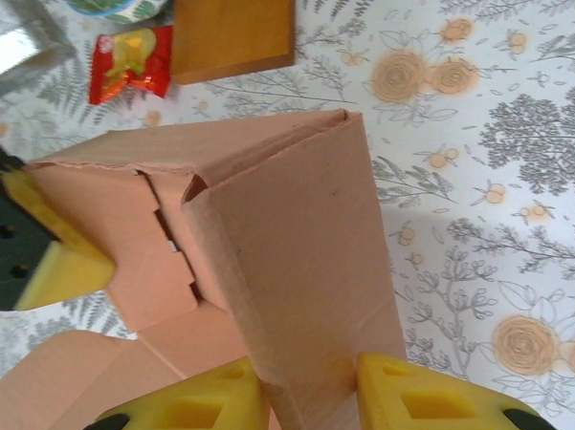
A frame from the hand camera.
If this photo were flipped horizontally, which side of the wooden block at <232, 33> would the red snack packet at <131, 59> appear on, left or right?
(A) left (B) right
(B)
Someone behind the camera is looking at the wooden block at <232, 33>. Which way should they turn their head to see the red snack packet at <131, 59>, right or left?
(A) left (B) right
(A)
